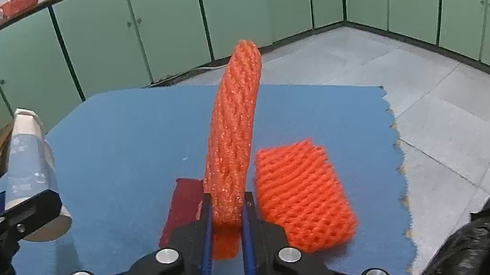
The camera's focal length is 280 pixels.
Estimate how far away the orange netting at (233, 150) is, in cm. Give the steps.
Real size ≈ 2.2 cm
Edges: (207, 147), (250, 152)
Size in pixels = √((250 − 207)² + (152 − 147)²) = 43 px
Depth = focal length × real size ÷ size in pixels = 280 × 2.2 ÷ 43 = 14.3 cm
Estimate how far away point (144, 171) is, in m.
0.32
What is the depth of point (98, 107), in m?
0.49
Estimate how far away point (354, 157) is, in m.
0.27
